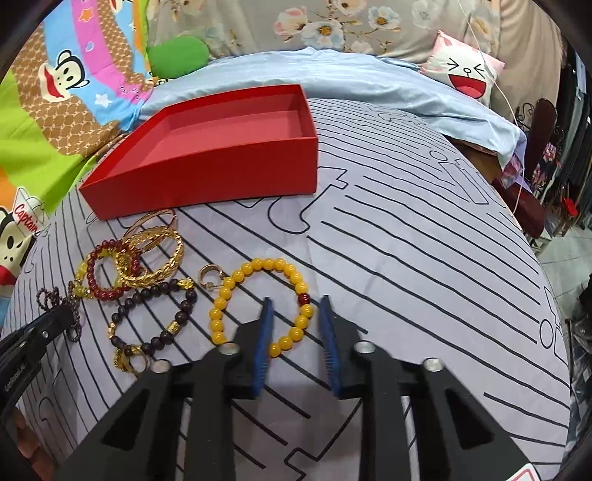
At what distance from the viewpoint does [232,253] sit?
154mm

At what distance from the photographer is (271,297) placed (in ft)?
0.434

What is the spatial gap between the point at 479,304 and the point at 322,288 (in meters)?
0.112

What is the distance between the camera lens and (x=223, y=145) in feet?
0.846

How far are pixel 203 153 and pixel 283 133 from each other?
0.152 meters

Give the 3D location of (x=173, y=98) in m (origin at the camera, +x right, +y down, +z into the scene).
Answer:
(-0.310, -0.377, 0.419)

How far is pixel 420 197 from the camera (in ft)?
0.597

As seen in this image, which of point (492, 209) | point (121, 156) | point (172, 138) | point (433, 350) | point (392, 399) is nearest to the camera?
point (392, 399)

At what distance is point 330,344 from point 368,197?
0.446 feet

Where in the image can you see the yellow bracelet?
[259, 266]

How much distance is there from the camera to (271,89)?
0.970ft

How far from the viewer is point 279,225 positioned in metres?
0.166

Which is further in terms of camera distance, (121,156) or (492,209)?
(121,156)

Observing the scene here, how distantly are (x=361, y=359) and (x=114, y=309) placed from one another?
0.554ft

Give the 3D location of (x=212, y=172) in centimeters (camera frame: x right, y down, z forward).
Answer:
(-6.4, -5.8, 15.9)

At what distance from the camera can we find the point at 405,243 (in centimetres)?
15.1

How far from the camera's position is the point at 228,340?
0.117 meters

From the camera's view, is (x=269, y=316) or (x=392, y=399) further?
(x=269, y=316)
